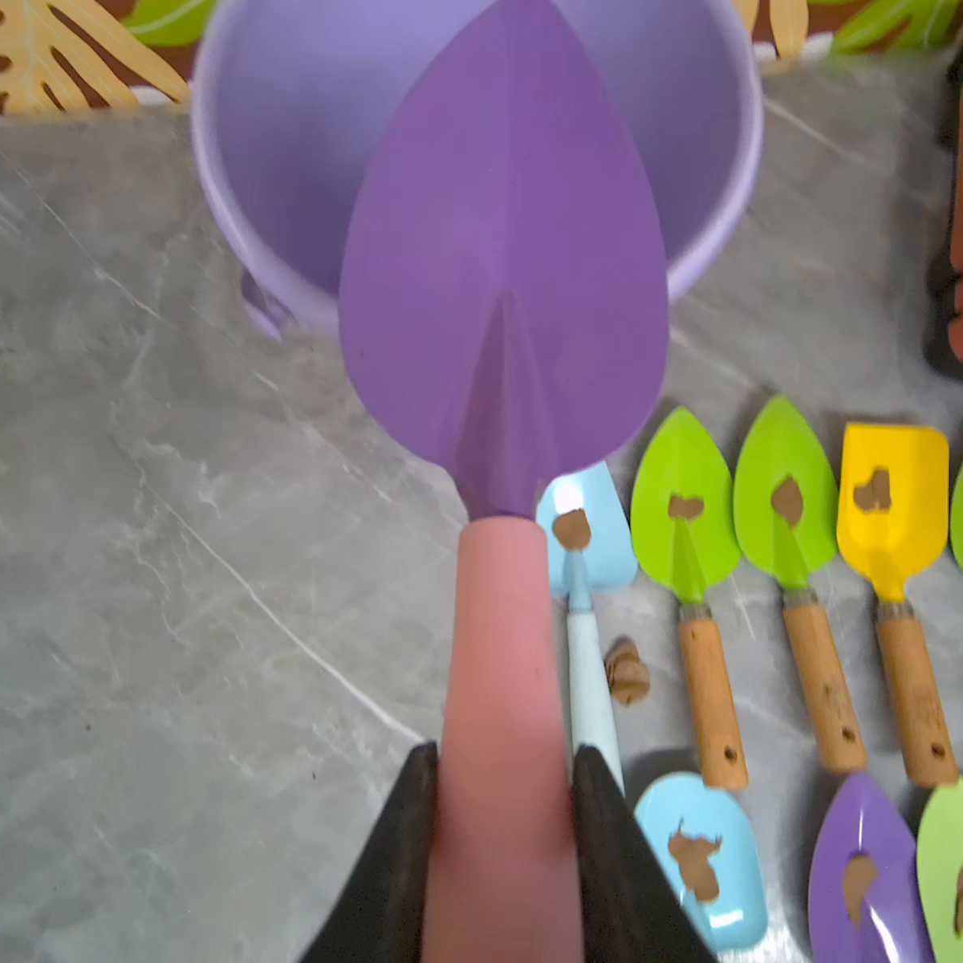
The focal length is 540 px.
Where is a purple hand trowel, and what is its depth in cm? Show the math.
Pixel: (866, 904)
Edges: (810, 881), (915, 864)
Size in pixels = √((915 - 810)² + (881 - 864)²) = 106 px
Actual size ≈ 5.9 cm
Distance from the camera = focal length × actual size / size in pixels = 540 × 5.9 / 106 = 30.1 cm
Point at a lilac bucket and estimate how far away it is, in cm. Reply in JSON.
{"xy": [309, 68], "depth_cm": 23.1}
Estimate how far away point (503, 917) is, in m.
0.069
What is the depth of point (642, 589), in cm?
32.8
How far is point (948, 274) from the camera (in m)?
0.359
